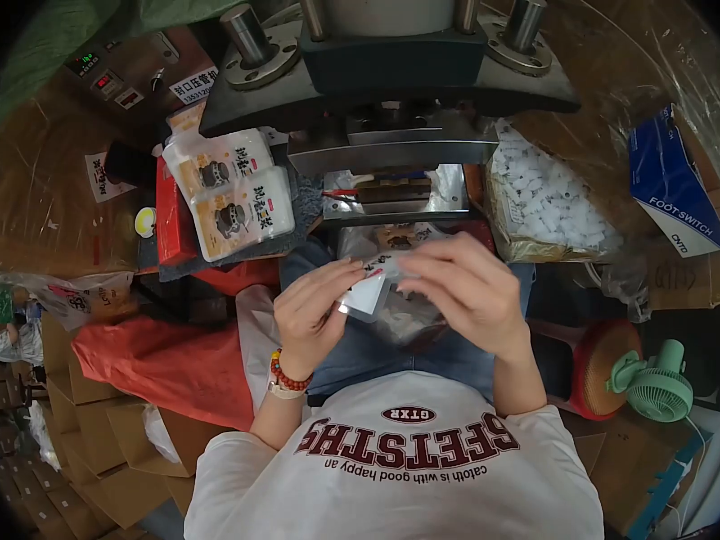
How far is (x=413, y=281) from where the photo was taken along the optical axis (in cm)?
21.3

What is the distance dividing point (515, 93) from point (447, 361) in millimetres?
495

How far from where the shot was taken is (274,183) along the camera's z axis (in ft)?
1.345

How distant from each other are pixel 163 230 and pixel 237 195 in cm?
14.9

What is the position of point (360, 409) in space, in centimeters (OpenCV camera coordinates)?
(-0.1, 16.2, 29.5)

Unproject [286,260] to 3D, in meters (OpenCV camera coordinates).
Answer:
(-0.156, -0.021, 0.575)

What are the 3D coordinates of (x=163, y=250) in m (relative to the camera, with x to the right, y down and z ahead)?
(-0.331, -0.035, 0.380)

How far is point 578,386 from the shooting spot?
56.9 centimetres

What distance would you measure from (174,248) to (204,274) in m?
0.269

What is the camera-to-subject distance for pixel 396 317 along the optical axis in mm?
568

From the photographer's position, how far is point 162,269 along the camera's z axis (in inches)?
17.12

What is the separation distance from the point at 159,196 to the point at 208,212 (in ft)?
0.403

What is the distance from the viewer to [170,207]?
1.279ft

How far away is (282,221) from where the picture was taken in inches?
16.18

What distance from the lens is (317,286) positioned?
25.5 cm

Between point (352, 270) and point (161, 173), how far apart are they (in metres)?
0.432

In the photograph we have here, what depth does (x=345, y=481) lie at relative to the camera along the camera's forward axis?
0.187 m

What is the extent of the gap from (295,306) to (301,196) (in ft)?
0.747
